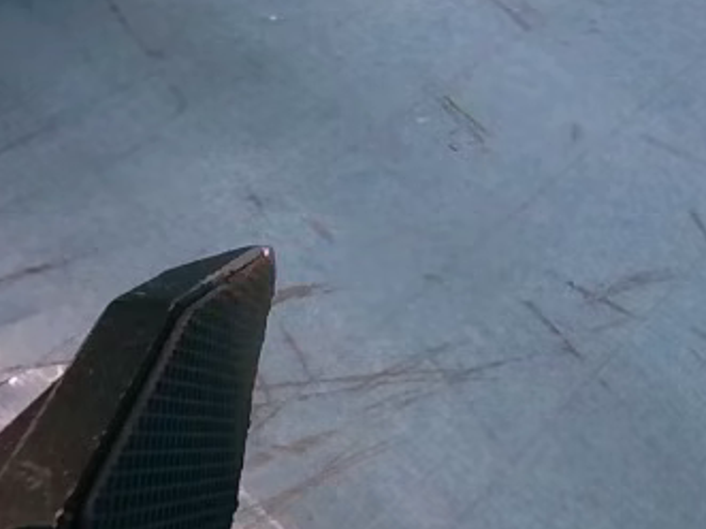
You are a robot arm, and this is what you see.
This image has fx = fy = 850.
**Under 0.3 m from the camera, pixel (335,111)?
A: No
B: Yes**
B

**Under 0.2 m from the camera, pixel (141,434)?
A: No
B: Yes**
B

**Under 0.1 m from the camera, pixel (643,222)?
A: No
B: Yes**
A

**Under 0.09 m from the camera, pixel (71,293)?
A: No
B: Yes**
A

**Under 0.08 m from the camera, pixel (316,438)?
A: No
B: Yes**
A

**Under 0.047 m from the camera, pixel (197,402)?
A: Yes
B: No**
B

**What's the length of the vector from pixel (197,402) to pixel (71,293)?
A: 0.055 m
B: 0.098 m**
B

